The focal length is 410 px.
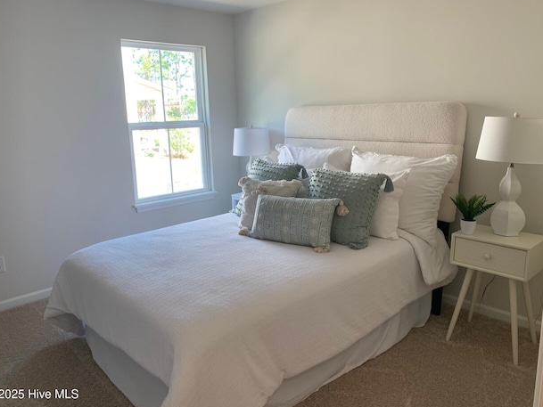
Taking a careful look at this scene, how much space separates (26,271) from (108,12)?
82.9 inches

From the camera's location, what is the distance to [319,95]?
3.45 metres

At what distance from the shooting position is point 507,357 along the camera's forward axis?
2281 mm

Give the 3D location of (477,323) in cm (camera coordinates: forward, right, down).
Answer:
(265, 132, 77)

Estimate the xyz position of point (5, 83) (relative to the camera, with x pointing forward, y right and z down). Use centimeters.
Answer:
(286, -184, -83)

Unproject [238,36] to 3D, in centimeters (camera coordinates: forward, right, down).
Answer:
(408, -33, -166)

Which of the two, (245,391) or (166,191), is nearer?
(245,391)

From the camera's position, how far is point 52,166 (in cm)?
314

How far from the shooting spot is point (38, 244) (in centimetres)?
316

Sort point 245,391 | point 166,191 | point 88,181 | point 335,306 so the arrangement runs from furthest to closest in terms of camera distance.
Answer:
point 166,191, point 88,181, point 335,306, point 245,391

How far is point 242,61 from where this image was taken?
13.5ft

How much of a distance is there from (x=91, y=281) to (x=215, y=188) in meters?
2.28

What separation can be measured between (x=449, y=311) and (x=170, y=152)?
8.94 feet

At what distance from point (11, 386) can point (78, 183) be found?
5.30ft

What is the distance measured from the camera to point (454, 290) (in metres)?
2.88

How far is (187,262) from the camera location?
2.13 meters

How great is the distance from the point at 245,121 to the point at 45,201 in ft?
6.53

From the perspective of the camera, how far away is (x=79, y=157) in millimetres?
3279

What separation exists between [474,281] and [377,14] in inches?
78.2

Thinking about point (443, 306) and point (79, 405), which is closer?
point (79, 405)

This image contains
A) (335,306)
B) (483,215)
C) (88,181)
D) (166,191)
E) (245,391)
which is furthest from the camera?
(166,191)

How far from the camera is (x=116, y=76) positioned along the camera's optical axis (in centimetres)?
339

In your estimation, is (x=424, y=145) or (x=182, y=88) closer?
(x=424, y=145)
